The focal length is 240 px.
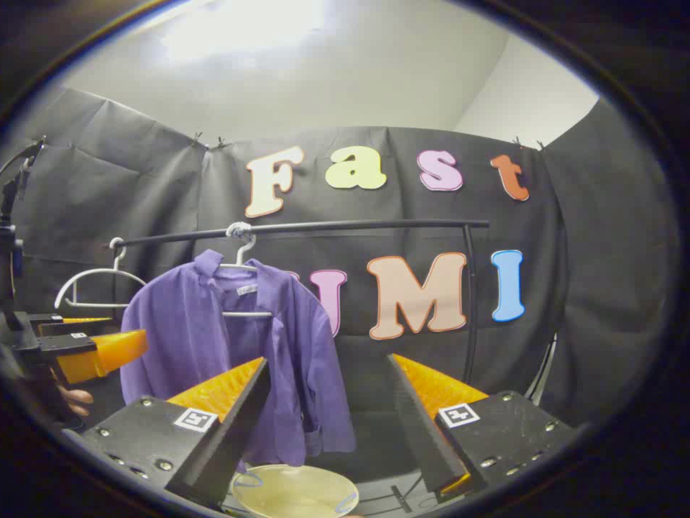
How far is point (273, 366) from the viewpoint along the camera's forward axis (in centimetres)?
35.7

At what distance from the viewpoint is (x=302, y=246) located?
2.611 ft

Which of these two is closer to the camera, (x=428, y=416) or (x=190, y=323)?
(x=428, y=416)

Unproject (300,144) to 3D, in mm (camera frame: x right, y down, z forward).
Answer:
(-196, -601, 926)

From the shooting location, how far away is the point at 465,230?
44.6 centimetres

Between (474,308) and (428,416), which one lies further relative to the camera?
(474,308)

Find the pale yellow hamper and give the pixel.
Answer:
(293, 490)

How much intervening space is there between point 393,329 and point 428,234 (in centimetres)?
38.6

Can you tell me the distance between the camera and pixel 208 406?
68mm

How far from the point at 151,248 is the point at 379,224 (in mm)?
763

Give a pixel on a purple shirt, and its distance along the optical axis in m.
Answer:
(209, 338), 0.289 m

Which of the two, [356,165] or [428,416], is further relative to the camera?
[356,165]

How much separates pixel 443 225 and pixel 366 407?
71.3 cm

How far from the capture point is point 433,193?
829 mm

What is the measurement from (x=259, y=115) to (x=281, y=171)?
1.35m

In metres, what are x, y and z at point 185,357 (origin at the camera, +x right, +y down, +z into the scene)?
(-0.253, 0.181, 0.270)

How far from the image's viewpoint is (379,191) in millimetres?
837

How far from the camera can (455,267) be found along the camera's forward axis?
0.73 meters

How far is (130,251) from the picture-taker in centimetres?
54.9
